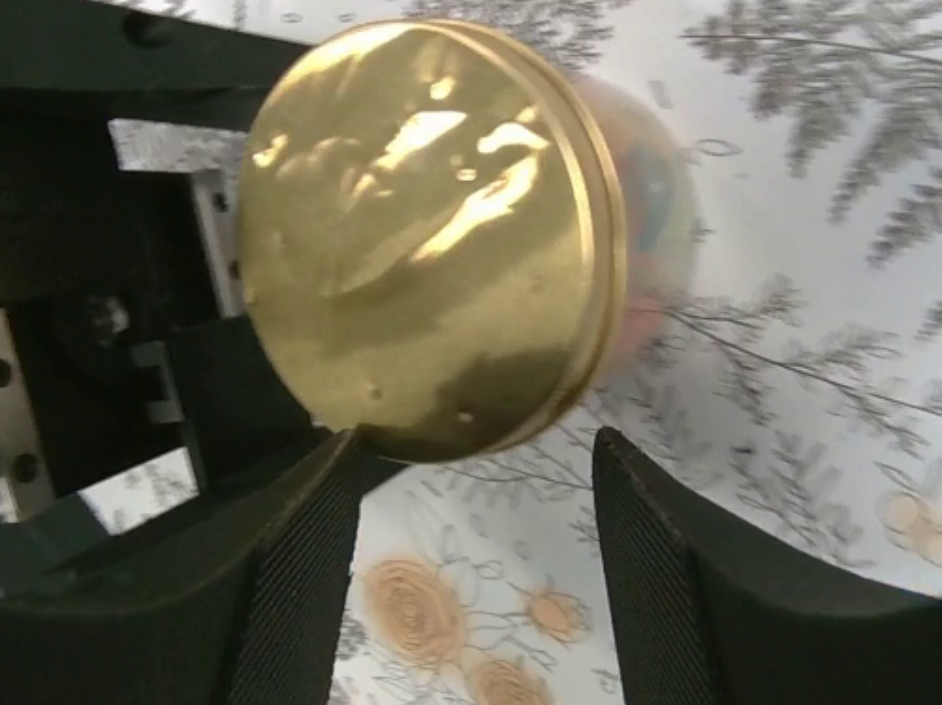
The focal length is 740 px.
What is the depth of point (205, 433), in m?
0.19
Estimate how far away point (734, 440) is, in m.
0.18
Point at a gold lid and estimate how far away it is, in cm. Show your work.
Location: (431, 237)
Edges: (431, 21), (431, 461)
Size in the image = 461 - 21 = 440 px
Actual size ~ 7.8 cm
Distance = focal length * actual size / size in the image = 740 * 7.8 / 440 = 13.1 cm
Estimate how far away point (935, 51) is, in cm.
14.3
